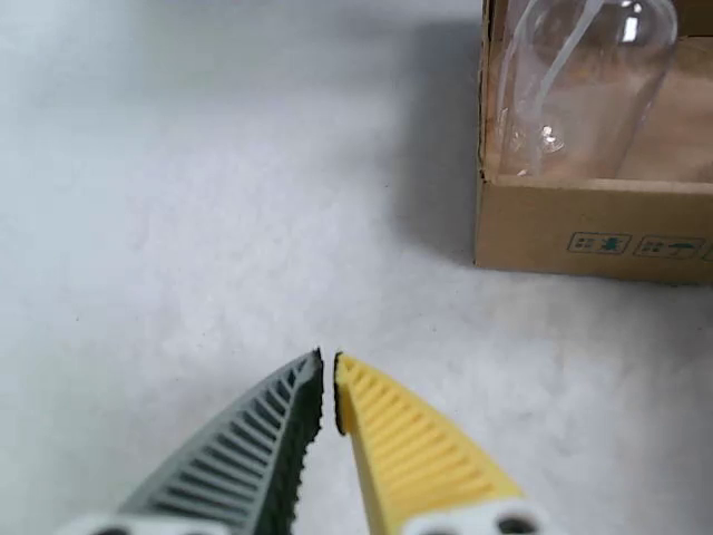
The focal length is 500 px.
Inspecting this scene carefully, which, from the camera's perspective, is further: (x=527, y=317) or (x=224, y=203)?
(x=224, y=203)

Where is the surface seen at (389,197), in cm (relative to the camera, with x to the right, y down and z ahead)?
(1.4, -3.3, 23.4)

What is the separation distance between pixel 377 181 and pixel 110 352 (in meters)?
0.139

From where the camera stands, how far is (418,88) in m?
0.269

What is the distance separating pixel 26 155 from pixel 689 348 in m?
0.331

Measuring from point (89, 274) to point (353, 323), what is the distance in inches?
4.95

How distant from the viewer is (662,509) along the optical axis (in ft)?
0.518

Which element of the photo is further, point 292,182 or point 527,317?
point 292,182

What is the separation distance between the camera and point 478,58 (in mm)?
276

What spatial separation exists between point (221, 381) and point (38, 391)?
0.076 metres

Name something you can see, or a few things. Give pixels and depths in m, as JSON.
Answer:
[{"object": "box", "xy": [591, 222], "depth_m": 0.167}]

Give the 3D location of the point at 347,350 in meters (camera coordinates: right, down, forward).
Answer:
(-0.004, 0.032, 0.198)

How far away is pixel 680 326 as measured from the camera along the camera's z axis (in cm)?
18.7

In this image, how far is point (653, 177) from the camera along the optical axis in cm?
21.8

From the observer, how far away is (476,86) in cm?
26.5

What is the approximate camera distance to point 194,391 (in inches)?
7.72

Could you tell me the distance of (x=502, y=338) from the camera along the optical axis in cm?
19.3

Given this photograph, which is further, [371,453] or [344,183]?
[344,183]
